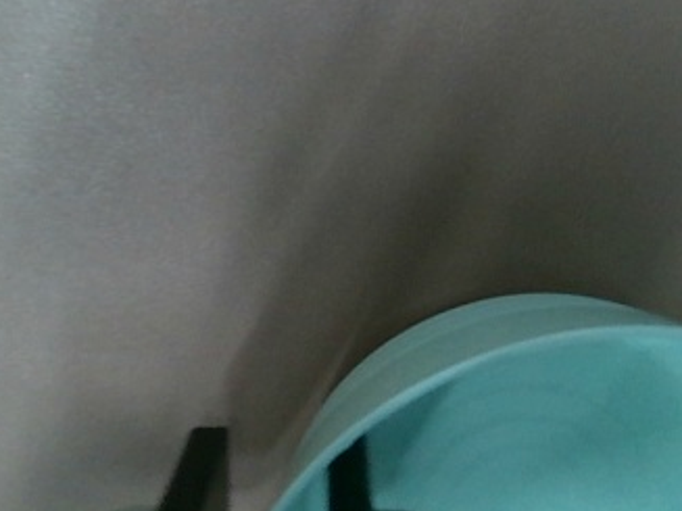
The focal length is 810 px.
[request] Is pixel (384, 451) farther from the camera than pixel (593, 15), or is it the other way around?
[reply] It's pixel (384, 451).
[request] At what distance from the camera does the bowl at (655, 497) appear? Round it.
[reply] Estimated at 18 centimeters.
[request] From the camera's point of view, is pixel (582, 303) more than 30 centimeters away? True or false?
[reply] false
